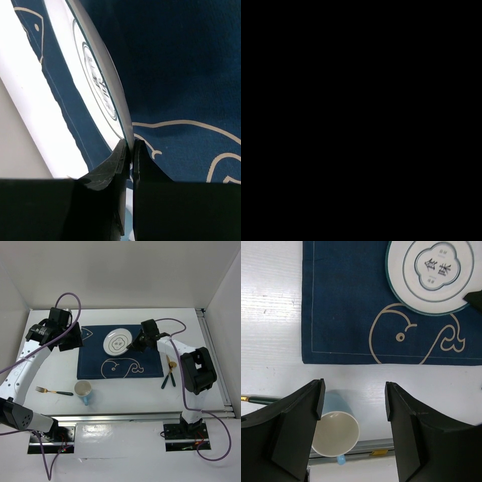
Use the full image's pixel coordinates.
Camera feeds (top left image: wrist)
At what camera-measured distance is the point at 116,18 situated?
0.666ft

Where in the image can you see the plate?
(96, 85)

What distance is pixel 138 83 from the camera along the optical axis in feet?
0.725

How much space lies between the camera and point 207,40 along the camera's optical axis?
14.6 cm

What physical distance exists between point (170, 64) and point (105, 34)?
3.51 inches

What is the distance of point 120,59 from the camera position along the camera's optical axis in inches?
8.83

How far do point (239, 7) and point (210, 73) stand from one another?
50 millimetres

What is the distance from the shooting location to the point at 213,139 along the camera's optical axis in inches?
7.12

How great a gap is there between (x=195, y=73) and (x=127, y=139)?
90 millimetres

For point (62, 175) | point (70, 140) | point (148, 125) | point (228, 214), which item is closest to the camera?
point (228, 214)

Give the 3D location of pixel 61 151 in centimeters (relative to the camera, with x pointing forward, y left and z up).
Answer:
(53.6, 15.4, -8.2)

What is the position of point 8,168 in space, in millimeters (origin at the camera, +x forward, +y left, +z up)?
(679, 364, -158)

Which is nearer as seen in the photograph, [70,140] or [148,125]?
[148,125]

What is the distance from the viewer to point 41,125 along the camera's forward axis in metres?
0.559

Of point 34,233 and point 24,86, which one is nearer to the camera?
point 34,233

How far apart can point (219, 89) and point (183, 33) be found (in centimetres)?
5.4

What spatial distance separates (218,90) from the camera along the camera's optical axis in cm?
15.7

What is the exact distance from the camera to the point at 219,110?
0.163 m
